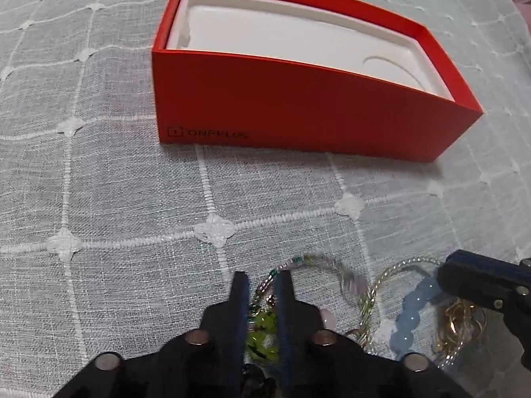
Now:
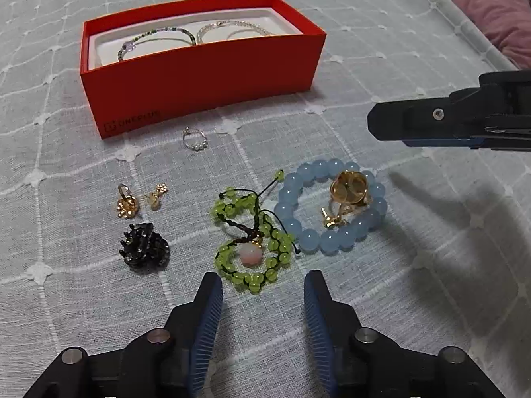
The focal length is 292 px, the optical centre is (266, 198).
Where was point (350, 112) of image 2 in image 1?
[463, 198]
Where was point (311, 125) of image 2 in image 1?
[432, 215]
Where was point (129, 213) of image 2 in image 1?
hidden
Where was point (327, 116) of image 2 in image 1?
[446, 201]
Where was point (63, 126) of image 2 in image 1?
[105, 152]
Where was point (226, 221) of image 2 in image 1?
hidden
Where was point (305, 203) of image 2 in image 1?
[419, 323]
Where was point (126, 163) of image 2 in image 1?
[214, 249]
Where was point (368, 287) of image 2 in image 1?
out of view
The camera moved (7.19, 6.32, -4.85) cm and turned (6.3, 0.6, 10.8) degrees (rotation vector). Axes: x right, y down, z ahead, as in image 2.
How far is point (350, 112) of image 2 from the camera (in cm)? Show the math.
Match in image 1: (463, 198)
Lens distortion: too large to triangulate
Depth by eye ≈ 23.0 cm
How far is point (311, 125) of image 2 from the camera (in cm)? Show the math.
Match in image 1: (432, 215)
Lens distortion: too large to triangulate
Depth by eye ≈ 21.3 cm
